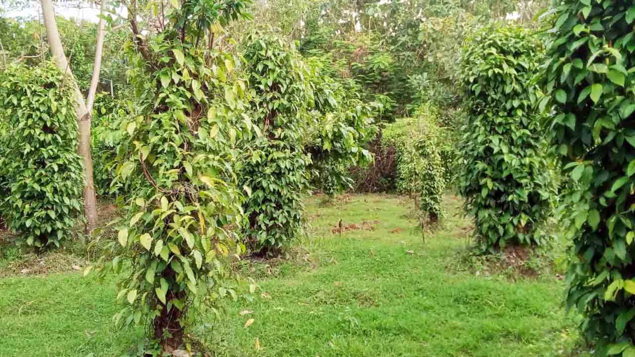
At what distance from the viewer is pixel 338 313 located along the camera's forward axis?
12.1 ft

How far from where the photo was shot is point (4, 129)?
223 inches

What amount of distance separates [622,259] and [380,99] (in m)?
10.6

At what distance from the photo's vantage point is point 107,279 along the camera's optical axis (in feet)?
16.4

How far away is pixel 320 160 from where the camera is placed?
6.09m

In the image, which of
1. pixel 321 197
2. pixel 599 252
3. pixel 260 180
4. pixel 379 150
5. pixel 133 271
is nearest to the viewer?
pixel 599 252

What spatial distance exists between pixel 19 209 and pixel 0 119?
1.26 m

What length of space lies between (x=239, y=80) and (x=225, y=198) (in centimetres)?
75

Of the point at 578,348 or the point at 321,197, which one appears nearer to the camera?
the point at 578,348

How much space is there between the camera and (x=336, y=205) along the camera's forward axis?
10805mm

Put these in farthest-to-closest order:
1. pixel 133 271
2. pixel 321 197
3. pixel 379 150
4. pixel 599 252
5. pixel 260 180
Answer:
pixel 379 150
pixel 321 197
pixel 260 180
pixel 133 271
pixel 599 252

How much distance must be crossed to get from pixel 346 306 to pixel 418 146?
4963 mm

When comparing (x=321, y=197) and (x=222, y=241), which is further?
(x=321, y=197)

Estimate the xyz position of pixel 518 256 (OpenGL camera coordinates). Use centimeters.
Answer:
(216, -84, -477)

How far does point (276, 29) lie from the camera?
20.1 feet

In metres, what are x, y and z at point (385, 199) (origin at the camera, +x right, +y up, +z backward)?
(1.90, -0.59, -12.27)

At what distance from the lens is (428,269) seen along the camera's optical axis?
4.93 m

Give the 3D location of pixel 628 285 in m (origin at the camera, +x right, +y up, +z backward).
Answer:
(1.41, -0.49, -2.01)

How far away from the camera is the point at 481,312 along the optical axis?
12.1ft

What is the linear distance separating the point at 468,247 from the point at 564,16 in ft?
11.3

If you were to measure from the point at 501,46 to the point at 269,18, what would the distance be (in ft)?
21.0

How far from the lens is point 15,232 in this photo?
19.3 ft

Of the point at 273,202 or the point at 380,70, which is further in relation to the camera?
the point at 380,70
